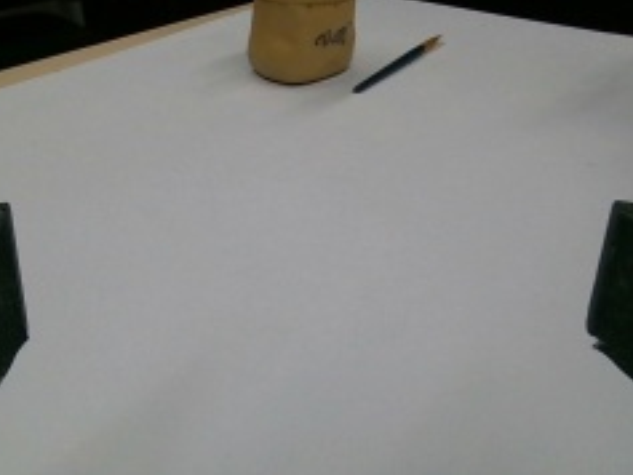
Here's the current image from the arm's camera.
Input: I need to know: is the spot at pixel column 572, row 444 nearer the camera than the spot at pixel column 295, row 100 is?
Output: Yes.
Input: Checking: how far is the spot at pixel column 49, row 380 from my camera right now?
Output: About 20.0cm.
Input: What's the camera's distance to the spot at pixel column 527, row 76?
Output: About 46.8cm.
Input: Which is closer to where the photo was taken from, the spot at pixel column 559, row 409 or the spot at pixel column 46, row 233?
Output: The spot at pixel column 559, row 409.
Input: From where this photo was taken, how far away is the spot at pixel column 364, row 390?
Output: About 20.4cm.
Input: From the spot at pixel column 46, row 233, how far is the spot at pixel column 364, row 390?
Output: About 17.2cm.
